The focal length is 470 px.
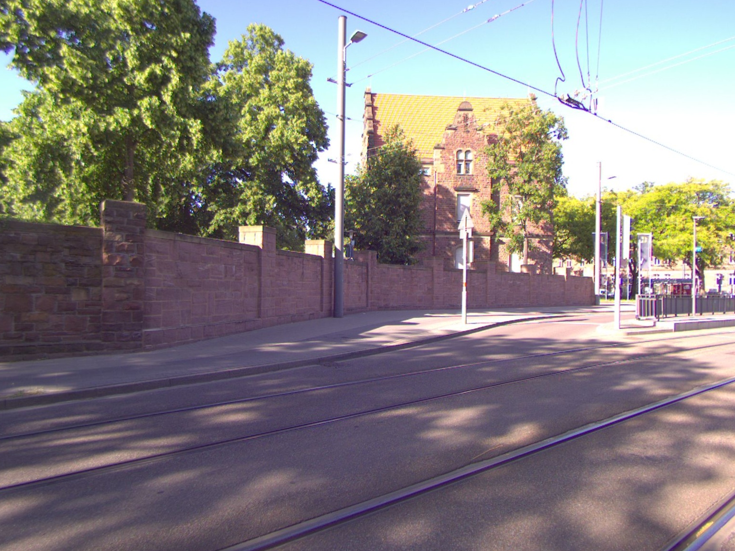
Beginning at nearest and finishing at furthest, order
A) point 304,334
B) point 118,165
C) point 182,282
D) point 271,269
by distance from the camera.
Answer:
point 182,282 < point 304,334 < point 271,269 < point 118,165

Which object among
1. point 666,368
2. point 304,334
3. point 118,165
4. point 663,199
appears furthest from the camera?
point 663,199

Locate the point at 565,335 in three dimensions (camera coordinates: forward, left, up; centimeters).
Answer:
(1389, -572, -166)

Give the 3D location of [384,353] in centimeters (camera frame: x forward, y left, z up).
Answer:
(1002, -36, -159)

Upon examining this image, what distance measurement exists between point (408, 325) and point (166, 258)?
7.52 meters

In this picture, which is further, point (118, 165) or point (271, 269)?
point (118, 165)

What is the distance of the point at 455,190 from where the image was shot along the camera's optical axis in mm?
44128

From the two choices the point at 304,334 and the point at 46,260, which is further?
the point at 304,334

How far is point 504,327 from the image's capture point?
16090 millimetres

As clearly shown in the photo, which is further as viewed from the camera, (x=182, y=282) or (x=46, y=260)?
(x=182, y=282)

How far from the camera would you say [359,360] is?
918cm

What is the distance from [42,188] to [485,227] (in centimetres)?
3662

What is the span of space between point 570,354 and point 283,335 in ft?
21.1

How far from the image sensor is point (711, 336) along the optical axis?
14.5 meters

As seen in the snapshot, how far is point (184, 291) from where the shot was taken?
10.0m

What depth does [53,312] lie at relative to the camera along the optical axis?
807 cm

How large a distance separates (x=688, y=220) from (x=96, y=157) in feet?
172

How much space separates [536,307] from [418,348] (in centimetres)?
1856

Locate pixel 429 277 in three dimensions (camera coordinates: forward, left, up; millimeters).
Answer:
(24461, -3148, -98)

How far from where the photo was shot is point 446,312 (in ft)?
67.5

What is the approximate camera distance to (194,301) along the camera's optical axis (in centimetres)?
1032

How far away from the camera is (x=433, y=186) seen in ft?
144

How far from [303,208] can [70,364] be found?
28.7 meters
